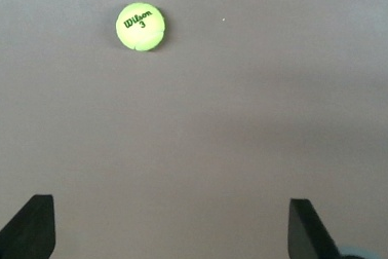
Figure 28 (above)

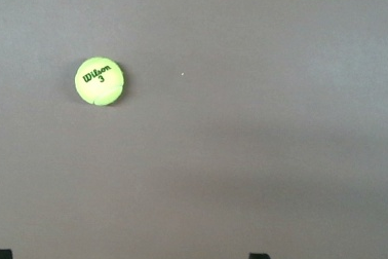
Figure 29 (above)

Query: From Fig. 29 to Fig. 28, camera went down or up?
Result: down
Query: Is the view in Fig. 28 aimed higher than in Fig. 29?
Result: no
